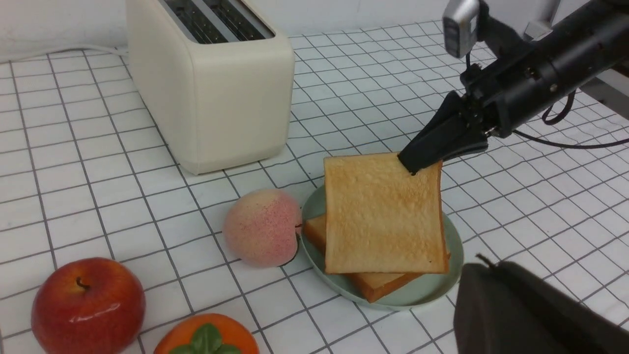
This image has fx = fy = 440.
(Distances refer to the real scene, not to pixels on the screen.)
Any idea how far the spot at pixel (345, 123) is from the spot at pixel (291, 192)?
about 19.1cm
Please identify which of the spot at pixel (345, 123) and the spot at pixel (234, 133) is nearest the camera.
the spot at pixel (234, 133)
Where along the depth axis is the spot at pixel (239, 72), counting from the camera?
about 43.9cm
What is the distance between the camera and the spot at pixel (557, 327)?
about 8.8cm
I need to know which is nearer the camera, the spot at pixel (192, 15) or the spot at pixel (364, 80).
the spot at pixel (192, 15)
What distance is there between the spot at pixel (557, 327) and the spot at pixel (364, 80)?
about 73.6cm
